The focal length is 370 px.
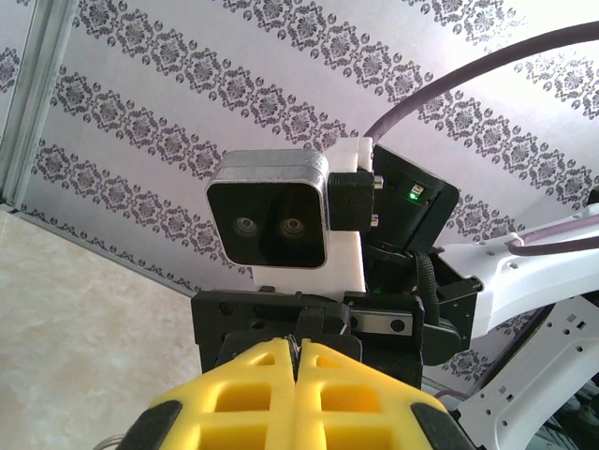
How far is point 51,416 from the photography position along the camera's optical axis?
35.9 centimetres

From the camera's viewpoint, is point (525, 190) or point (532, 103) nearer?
point (532, 103)

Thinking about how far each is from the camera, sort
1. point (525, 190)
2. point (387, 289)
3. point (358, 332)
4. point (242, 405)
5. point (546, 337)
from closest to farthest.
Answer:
point (242, 405), point (358, 332), point (387, 289), point (546, 337), point (525, 190)

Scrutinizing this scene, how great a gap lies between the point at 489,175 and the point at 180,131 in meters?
0.545

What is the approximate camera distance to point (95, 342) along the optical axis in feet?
1.506

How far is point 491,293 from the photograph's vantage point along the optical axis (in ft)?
0.879

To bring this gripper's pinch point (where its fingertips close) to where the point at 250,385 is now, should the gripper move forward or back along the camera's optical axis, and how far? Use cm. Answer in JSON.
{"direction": "back", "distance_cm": 2.2}

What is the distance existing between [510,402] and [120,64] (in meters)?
0.721

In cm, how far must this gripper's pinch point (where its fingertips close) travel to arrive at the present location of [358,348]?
4.3

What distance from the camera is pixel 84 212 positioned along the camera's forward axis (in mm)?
684

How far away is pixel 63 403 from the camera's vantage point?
375 millimetres

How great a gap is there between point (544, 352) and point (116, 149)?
2.252 feet

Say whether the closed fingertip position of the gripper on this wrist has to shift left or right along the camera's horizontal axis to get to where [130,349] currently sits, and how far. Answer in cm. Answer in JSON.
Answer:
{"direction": "left", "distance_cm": 21.3}

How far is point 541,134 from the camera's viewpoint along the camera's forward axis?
618 mm

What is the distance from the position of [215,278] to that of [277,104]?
0.347 metres

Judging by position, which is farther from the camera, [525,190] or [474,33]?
[525,190]

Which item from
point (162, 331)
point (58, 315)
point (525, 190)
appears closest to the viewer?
point (58, 315)

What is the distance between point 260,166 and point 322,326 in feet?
0.211

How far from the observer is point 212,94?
0.609 m

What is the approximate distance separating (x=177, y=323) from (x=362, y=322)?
46.4 cm

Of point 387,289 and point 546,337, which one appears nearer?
point 387,289

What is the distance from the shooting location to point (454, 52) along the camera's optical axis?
0.578 meters

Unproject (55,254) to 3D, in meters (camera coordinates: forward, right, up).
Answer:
(0.561, -0.365, -0.041)

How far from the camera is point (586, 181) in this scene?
0.643 metres

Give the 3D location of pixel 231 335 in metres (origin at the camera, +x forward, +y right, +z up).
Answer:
(0.142, -0.024, -0.041)

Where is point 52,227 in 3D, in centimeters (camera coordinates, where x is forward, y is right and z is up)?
(67.6, -44.5, 0.1)

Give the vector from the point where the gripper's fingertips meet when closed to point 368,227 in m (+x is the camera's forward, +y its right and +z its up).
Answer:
(0.049, 0.028, 0.035)
